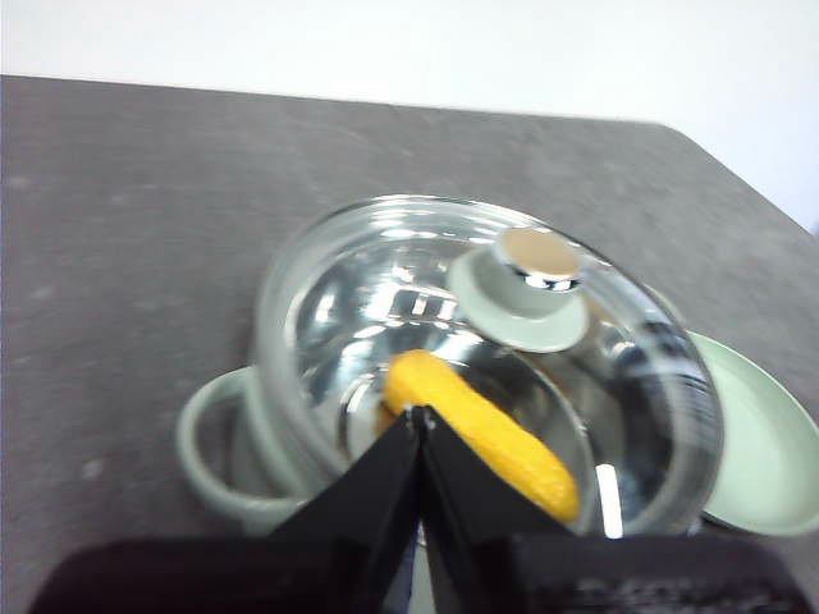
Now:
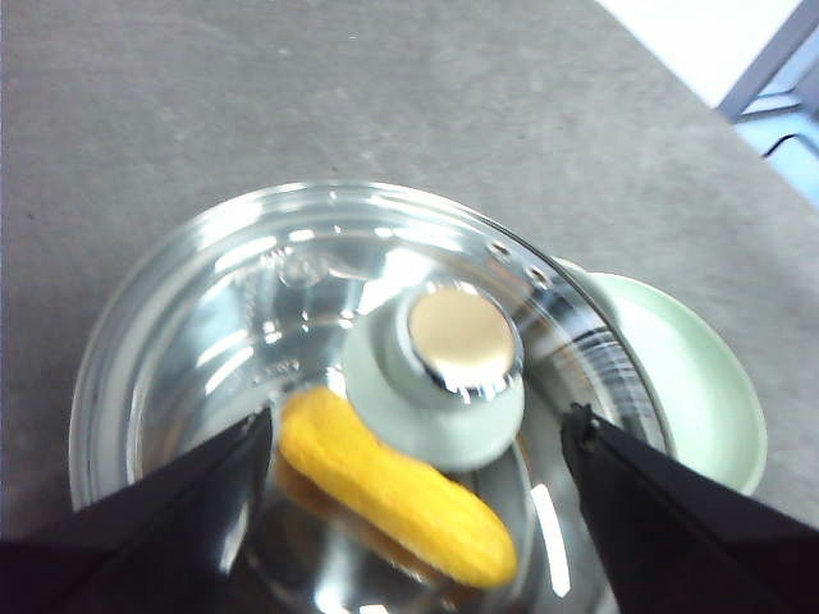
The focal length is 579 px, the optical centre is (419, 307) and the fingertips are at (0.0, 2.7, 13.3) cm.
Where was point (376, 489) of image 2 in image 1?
[460, 421]
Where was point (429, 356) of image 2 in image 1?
[517, 263]
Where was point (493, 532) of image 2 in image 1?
[556, 472]
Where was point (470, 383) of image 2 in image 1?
[546, 278]
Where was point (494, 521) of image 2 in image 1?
[558, 465]
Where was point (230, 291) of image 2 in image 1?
[368, 264]
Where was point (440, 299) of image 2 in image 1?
[527, 236]
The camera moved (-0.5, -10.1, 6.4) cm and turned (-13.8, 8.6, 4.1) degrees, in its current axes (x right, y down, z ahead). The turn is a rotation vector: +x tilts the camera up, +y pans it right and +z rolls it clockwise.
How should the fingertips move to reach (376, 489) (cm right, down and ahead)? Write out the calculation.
Match in image 1: (460, 421)
Lens distortion: small
Corrected for the turn = (460, 421) rotated by (13.8, -8.6, -4.1) degrees = (376, 280)
Shift in y = 280 - 489 = -209 px
Pixels from centre = 280 - 307 = -27 px
Depth = (focal length * move down - pixels from centre * move ahead) / shift = (579 * (-10.1) - (-27) * 6.4) / (-209) = (-5847.9 - (-172.8)) / (-209) = -5675.1 / (-209) = 27.2 cm
Right of the camera = (x - centre x) * depth / focal length = (376 - 419) * 27.2 / 579 = -2.0 cm
Down from the camera = (y - centre y) * depth / focal length = (489 - 307) * 27.2 / 579 = 8.5 cm
Offset = (right, down, depth) - fingertips = (-2.0, 8.5, 27.2) - (0.0, 2.7, 13.3) = (-2.0, 5.8, 13.9) cm
Between the fingers? no
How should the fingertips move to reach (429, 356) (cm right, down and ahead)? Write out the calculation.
Match in image 1: (517, 263)
Lens distortion: small
Corrected for the turn = (517, 263) rotated by (13.8, -8.6, -4.1) degrees = (423, 115)
Shift in y = 115 - 356 = -241 px
Pixels from centre = 115 - 307 = -192 px
Depth = (focal length * move down - pixels from centre * move ahead) / shift = (579 * (-10.1) - (-192) * 6.4) / (-241) = (-5847.9 - (-1228.8)) / (-241) = -4619.1 / (-241) = 19.2 cm
Right of the camera = (x - centre x) * depth / focal length = (429 - 419) * 19.2 / 579 = 0.3 cm
Down from the camera = (y - centre y) * depth / focal length = (356 - 307) * 19.2 / 579 = 1.6 cm
Offset = (right, down, depth) - fingertips = (0.3, 1.6, 19.2) - (0.0, 2.7, 13.3) = (0.3, -1.1, 5.9) cm
Between the fingers? no
